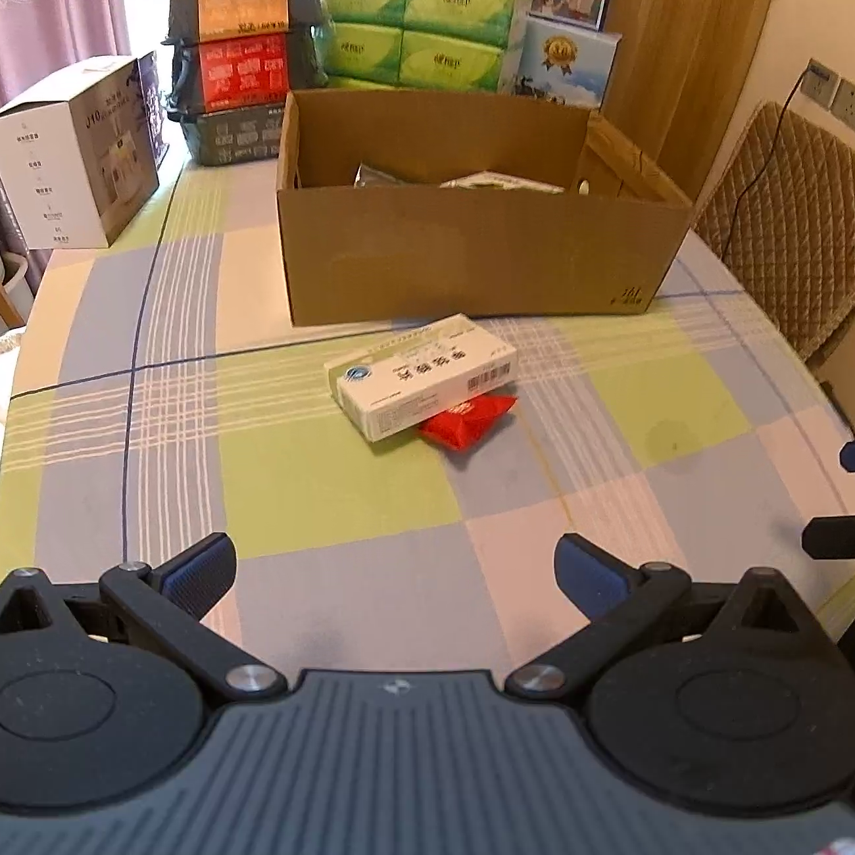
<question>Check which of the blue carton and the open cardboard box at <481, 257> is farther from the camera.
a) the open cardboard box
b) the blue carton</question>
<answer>b</answer>
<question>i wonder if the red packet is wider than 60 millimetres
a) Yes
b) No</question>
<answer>b</answer>
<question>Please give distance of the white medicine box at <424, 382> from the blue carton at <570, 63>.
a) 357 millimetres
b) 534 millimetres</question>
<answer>b</answer>
